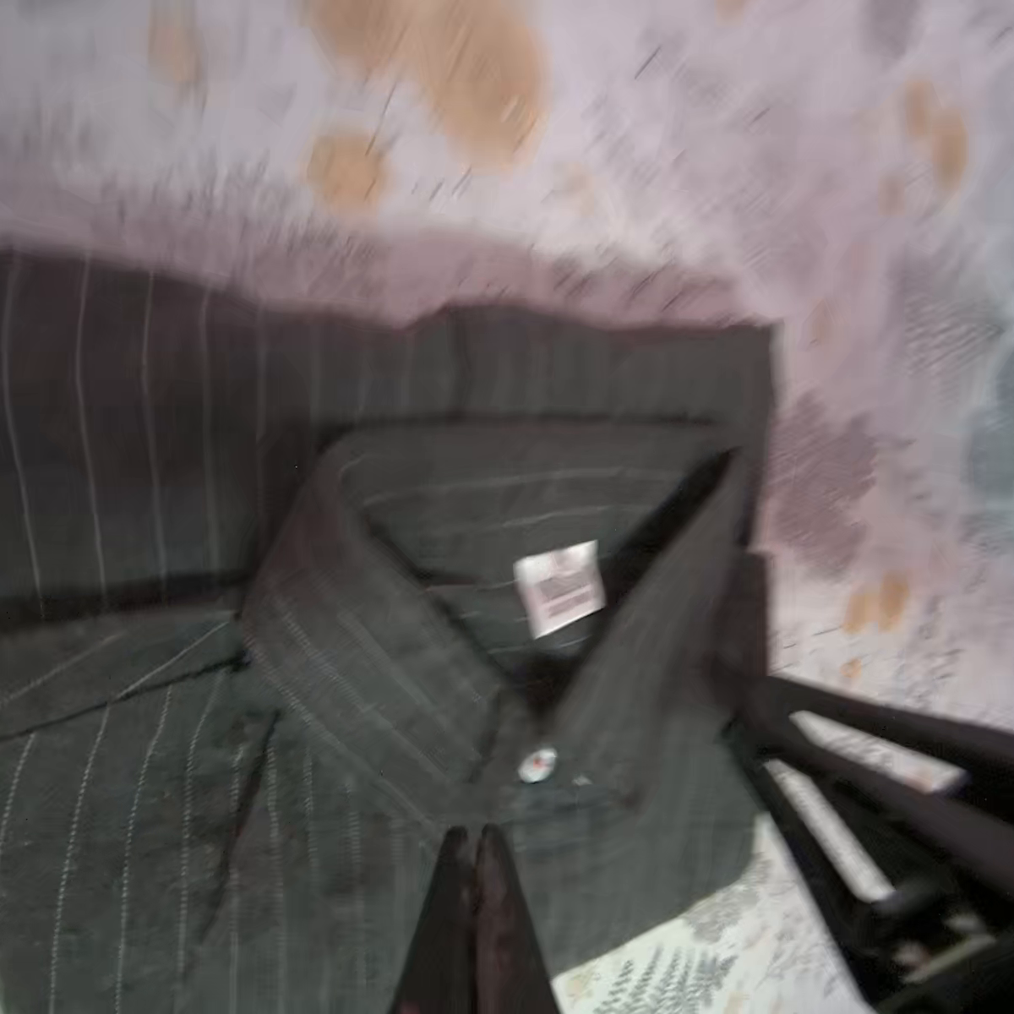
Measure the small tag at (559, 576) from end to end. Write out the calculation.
Real size: about 2.3 cm
Edges: (553, 551), (571, 623)
Size in pixels = sqrt((571 - 553)^2 + (623 - 551)^2) = 74 px
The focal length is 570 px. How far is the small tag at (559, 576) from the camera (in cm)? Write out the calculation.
Depth = focal length * real size / size in pixels = 570 * 2.3 / 74 = 17.7 cm
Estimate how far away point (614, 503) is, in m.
0.180
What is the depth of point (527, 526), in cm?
16.5
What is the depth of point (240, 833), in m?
0.148
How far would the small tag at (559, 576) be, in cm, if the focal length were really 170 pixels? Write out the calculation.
Depth = focal length * real size / size in pixels = 170 * 2.3 / 74 = 5.3 cm
